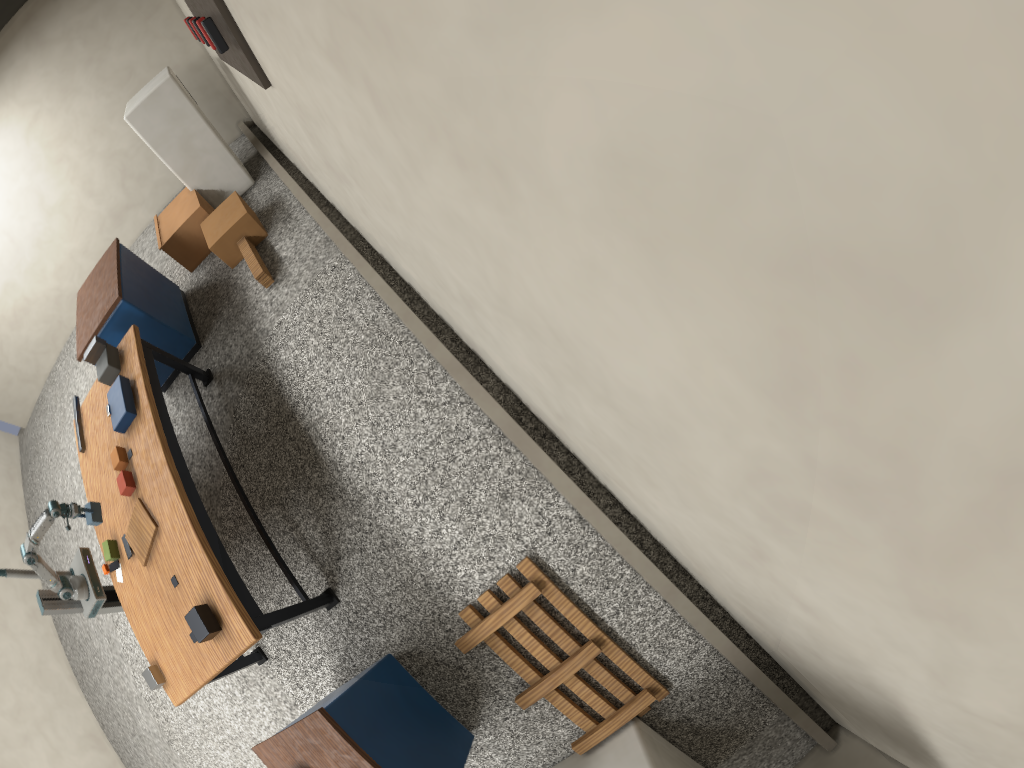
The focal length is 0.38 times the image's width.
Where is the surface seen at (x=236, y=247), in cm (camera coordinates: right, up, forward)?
(-235.5, 116.7, 264.5)

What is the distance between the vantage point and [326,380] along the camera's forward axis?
236.0 cm

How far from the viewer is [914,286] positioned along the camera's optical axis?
169 mm

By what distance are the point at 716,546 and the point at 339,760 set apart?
1685 mm

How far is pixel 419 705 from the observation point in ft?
5.060

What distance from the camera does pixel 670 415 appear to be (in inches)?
28.11

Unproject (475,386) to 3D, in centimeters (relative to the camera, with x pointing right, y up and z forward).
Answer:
(-19.3, -1.3, 207.5)

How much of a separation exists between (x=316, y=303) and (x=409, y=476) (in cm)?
143.3

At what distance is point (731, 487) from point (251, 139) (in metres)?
5.125

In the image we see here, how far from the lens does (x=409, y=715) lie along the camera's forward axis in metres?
1.412

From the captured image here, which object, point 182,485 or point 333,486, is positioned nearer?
point 182,485

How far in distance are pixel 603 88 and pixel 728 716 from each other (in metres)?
2.900

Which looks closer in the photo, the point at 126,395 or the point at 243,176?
the point at 126,395

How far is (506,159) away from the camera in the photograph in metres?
0.511

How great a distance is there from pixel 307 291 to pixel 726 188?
2.915 metres

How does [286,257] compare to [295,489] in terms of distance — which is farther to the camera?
[286,257]

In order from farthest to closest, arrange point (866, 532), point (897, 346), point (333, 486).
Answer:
point (333, 486)
point (866, 532)
point (897, 346)

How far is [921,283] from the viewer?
6.39 inches

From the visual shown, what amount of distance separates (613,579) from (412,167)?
205.4cm

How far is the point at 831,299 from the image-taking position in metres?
0.252

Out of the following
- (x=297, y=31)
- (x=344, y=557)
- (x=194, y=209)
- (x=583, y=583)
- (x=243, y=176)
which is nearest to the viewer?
(x=297, y=31)

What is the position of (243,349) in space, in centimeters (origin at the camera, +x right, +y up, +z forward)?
(-204.3, 26.3, 250.3)

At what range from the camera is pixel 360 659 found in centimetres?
183.1
